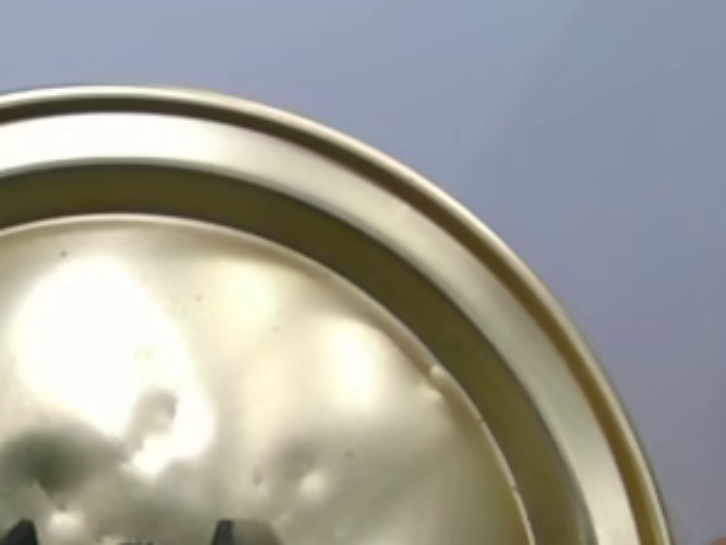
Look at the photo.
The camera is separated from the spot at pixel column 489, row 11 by 534mm.
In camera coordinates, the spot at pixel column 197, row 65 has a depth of 458mm.
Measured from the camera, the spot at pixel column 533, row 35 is 552mm away.
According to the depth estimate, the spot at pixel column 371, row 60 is 506mm from the camera.
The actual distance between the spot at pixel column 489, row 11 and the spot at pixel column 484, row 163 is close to 82mm.
